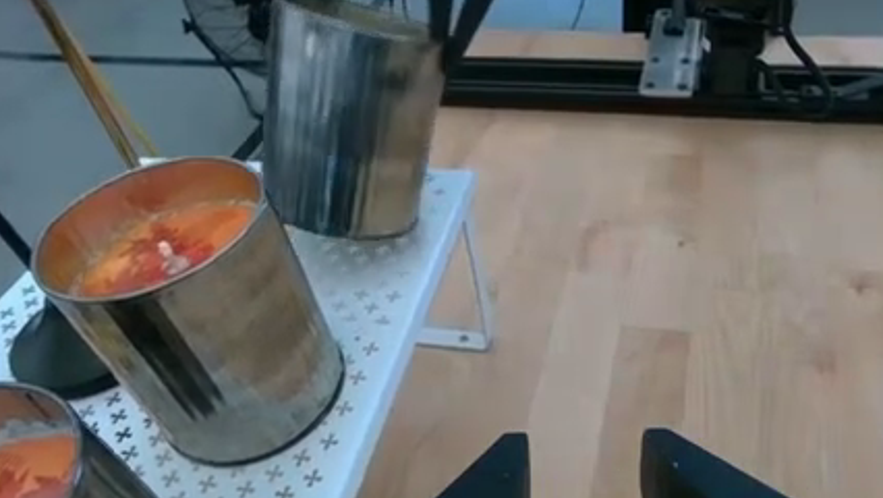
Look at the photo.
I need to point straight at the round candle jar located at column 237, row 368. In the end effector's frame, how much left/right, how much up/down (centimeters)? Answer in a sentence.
To center the round candle jar located at column 237, row 368 on the tool axis, the gripper moves 10.5 centimeters left and 3.1 centimeters down.
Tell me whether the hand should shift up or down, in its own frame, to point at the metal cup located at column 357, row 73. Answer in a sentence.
To aim directly at the metal cup located at column 357, row 73, the end effector must shift, in its own frame, up.
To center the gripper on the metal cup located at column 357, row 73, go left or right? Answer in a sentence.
Measured against the claw, the metal cup located at column 357, row 73 lies left.
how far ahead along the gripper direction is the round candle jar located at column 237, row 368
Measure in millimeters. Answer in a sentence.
Along the gripper's pointing direction, the round candle jar located at column 237, row 368 lies ahead of the fingertips by 111 millimeters.
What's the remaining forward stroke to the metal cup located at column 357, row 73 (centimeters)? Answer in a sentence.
Only counting the approach direction, the metal cup located at column 357, row 73 is forward of the fingertip plane by 18.7 centimeters.
